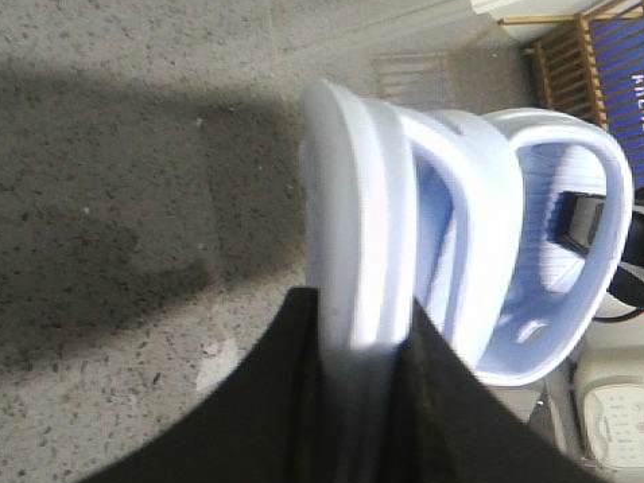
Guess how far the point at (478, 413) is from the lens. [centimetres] 8.0 cm
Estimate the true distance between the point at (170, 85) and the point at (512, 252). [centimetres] 22.7 cm
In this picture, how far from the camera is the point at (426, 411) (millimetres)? 79 mm
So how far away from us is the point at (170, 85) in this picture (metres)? 0.334 m
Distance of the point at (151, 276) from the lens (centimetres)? 30.3 cm
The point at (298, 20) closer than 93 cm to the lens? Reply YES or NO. YES
